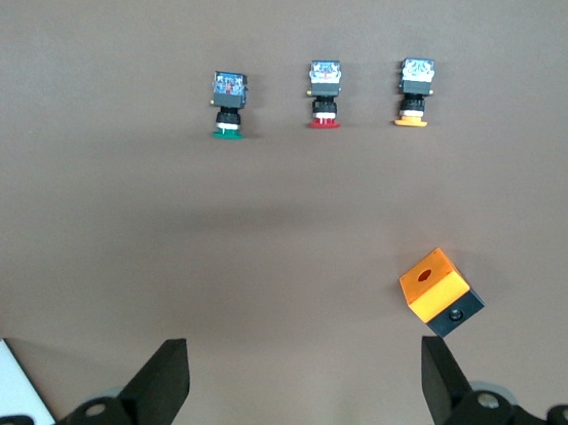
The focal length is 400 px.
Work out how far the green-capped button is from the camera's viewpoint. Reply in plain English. It's 47.3 centimetres away.
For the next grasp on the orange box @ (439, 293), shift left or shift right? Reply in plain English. right
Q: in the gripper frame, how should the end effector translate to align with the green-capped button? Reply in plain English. Shift 11.0 centimetres to the left and 13.3 centimetres up.
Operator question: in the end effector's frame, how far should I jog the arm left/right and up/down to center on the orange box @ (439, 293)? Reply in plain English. The alignment correction needed for the orange box @ (439, 293) in the tool frame is 14.5 centimetres to the right and 9.0 centimetres down.
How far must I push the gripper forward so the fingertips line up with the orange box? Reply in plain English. About 30.8 centimetres along the axis.
